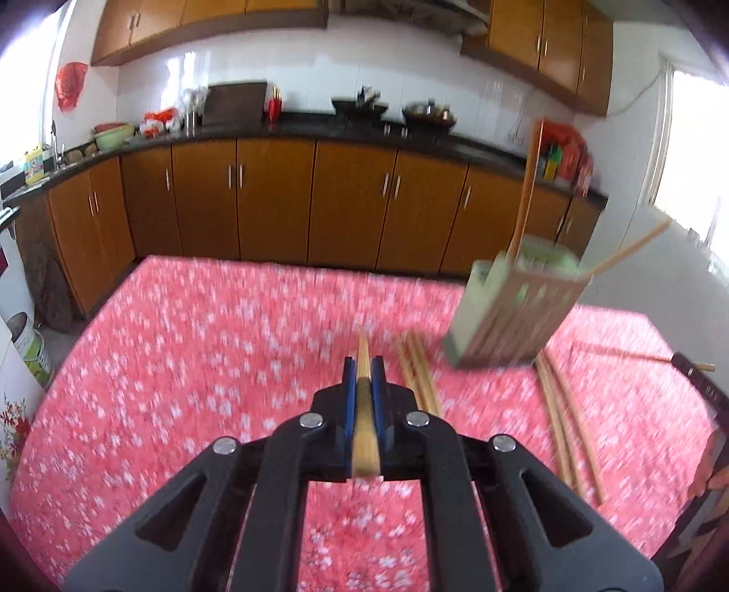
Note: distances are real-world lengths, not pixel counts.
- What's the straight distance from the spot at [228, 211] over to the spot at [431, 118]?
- 3.9 ft
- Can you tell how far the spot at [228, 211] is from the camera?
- 4.2 ft
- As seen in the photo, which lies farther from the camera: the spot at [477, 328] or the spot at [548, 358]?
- the spot at [548, 358]
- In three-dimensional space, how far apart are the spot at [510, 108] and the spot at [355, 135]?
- 4.4 ft
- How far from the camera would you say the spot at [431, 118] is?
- 4.1 ft
